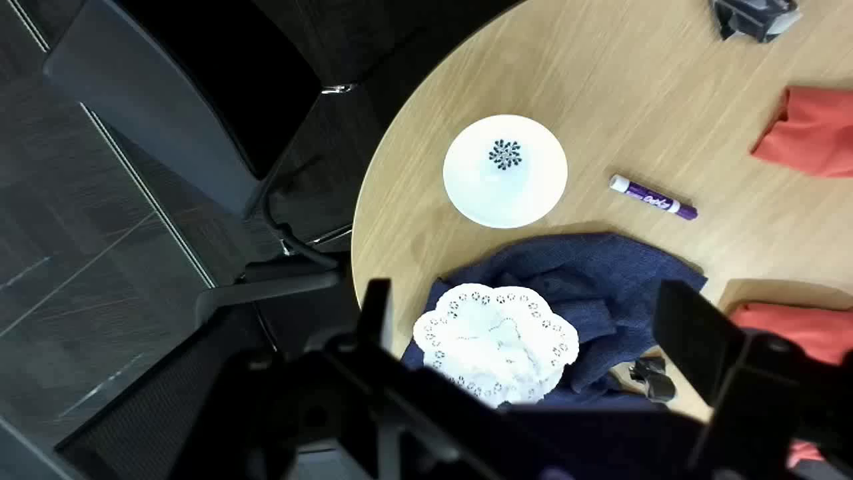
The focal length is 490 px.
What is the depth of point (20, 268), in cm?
196.2
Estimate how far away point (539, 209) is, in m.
0.608
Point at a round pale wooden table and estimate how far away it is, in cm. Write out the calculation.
Pixel: (413, 167)
Edges: (364, 178), (812, 178)
Apparent span = 812 - 364 = 448 px
True span ≈ 56.2 cm
Distance from the camera = focal length · true span / apparent span = 490 · 56.2 / 448 = 61.5 cm
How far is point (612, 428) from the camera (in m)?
0.091
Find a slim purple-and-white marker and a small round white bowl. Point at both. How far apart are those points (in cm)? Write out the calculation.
Slim purple-and-white marker: at (653, 197), depth ≈ 62.1 cm
Small round white bowl: at (506, 196), depth ≈ 64.3 cm
Gap across the image ≈ 18.4 cm
Depth gap = 64.3 - 62.1 = 2.2 cm
Straight-line distance = √(gap across the image² + depth gap²) = √(18.4² + 2.2²) = 18.5 cm
